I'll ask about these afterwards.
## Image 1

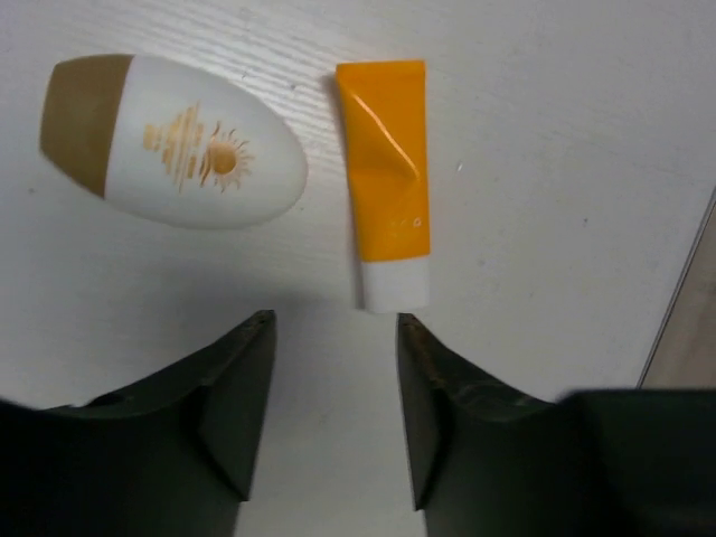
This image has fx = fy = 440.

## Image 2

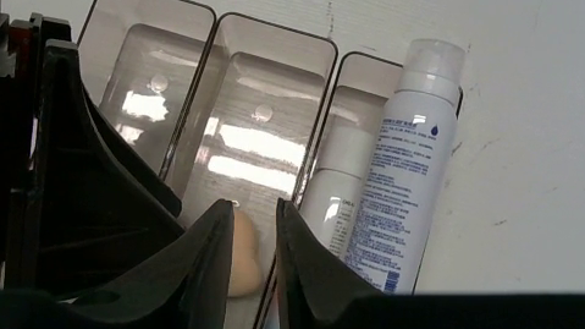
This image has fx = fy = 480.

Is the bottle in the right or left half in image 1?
left
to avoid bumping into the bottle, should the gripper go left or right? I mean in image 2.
left
